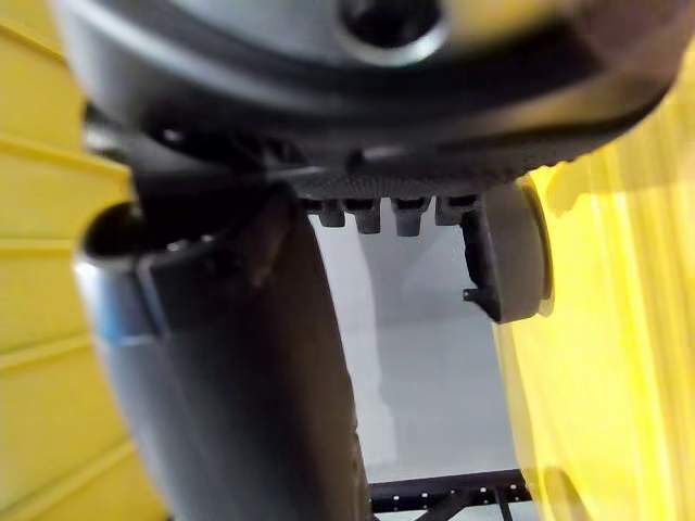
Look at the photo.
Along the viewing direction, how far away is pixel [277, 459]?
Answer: 61 mm
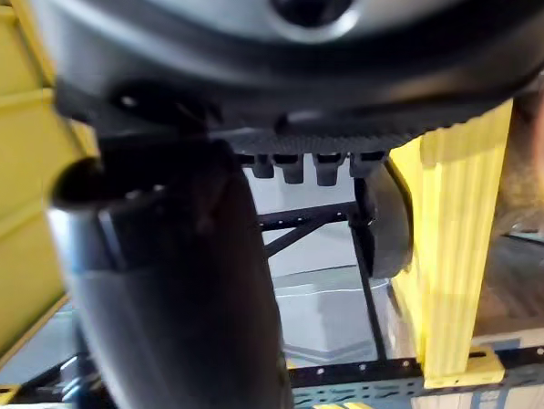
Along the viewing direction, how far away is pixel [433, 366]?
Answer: 313 mm
